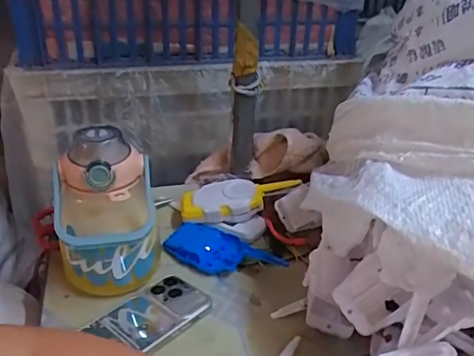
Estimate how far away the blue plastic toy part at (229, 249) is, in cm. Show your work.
Opposite edges: (182, 224), (287, 266)
True size ≈ 14.0 cm
Apparent size = √((287 − 182)² + (266 − 224)²) = 113 px
Focal length ≈ 490 px
Distance from the camera = focal length × true size ÷ apparent size = 490 × 14.0 ÷ 113 = 60.7 cm
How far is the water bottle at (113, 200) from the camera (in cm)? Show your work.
Opposite edges: (92, 125), (115, 295)
True size ≈ 18.4 cm
Apparent size = √((115 − 92)² + (295 − 125)²) = 172 px
Distance from the camera = focal length × true size ÷ apparent size = 490 × 18.4 ÷ 172 = 52.4 cm
